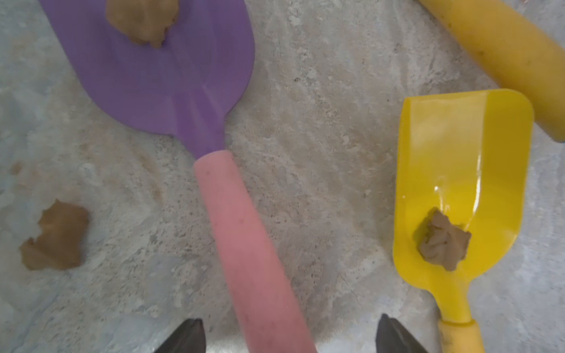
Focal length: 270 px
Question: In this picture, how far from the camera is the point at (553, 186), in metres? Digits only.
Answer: 0.147

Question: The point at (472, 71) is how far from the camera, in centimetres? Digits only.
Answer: 14.3

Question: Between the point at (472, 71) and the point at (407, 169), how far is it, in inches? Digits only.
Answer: 2.8

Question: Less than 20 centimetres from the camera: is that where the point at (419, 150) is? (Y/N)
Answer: Y

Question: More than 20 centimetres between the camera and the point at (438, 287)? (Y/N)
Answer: N

